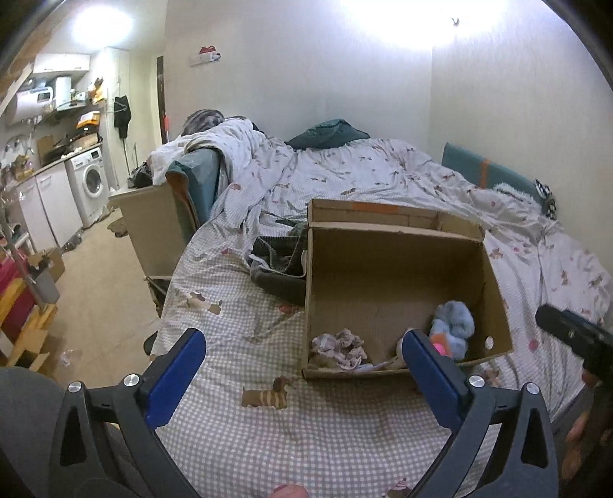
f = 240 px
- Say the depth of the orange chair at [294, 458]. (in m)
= no orange chair in view
- how far is the spot at [118, 236] from the spot at [175, 257] in real life
(in m)
= 1.357
- between the bed at [306, 440] and the spot at [157, 193] which is further from camera
= spot at [157, 193]
- Does the camera see the spot at [119, 284] from a shorter distance than the spot at [359, 211]?
= no
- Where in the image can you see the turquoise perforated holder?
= can't see any turquoise perforated holder
